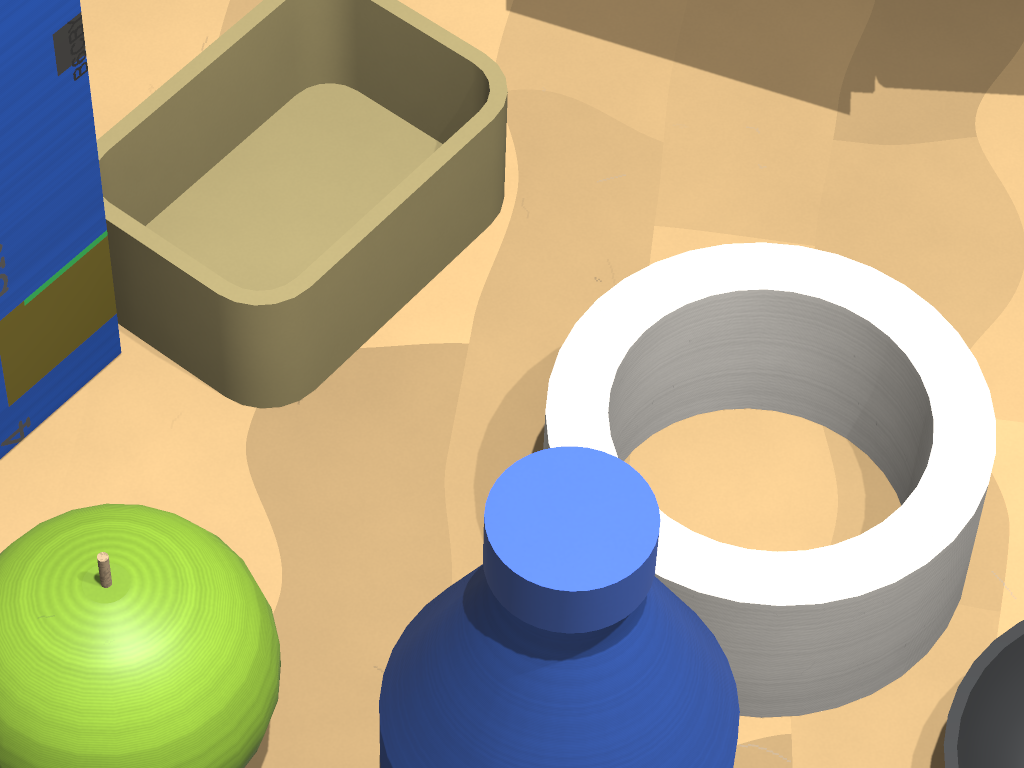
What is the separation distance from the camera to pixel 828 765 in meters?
0.761

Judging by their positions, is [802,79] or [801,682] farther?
[802,79]

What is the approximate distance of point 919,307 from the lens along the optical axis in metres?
0.782

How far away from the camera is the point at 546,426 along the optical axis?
0.759 metres

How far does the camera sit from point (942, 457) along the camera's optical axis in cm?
75.5

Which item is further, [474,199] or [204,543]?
[474,199]

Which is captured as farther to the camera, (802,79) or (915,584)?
(802,79)

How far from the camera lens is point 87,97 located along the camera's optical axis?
0.749m

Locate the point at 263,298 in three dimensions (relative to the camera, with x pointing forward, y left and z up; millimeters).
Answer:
(787, 60, 21)

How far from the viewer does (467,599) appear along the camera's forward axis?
1.906ft

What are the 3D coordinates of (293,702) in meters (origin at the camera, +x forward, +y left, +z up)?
(0.767, 0.051, -0.075)

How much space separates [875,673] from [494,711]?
21.1 centimetres

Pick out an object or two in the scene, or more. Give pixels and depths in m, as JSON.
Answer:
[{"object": "tray", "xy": [293, 184], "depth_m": 0.860}]

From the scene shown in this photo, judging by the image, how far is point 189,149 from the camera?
33.36 inches

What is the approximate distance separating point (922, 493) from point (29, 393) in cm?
22.0

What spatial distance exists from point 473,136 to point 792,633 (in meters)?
0.161

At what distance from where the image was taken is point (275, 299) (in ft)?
2.582
